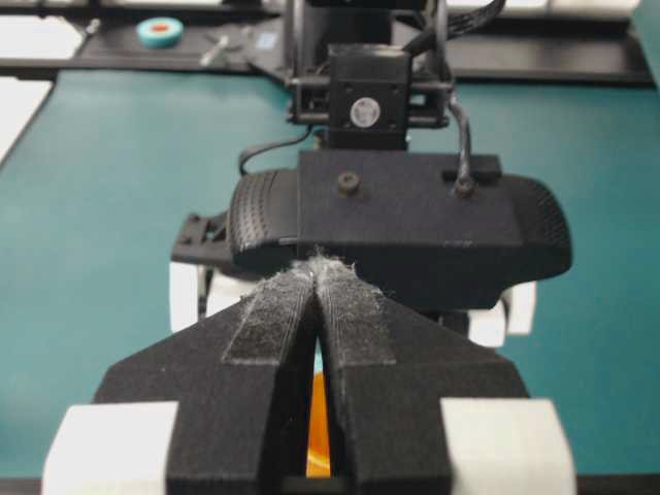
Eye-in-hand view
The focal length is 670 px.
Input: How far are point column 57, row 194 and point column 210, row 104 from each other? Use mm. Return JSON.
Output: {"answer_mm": 202}
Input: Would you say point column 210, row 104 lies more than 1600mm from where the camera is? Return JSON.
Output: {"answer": false}
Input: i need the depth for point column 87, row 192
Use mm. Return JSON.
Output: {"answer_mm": 567}
